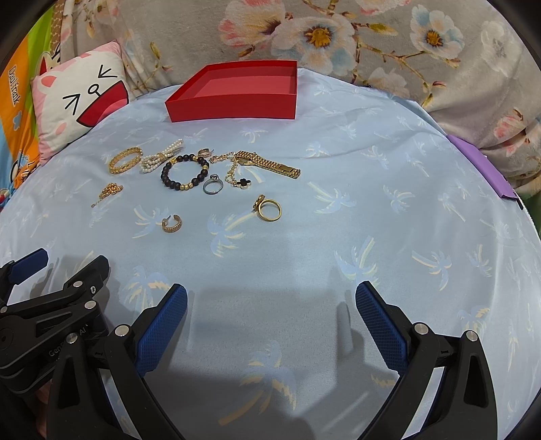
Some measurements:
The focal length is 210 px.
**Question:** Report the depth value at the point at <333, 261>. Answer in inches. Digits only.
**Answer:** 6

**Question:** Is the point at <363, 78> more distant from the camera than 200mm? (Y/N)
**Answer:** Y

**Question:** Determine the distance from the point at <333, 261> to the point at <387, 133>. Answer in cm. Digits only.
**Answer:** 31

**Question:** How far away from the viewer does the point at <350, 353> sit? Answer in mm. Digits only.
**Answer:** 102

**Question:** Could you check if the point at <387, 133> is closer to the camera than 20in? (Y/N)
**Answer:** Y

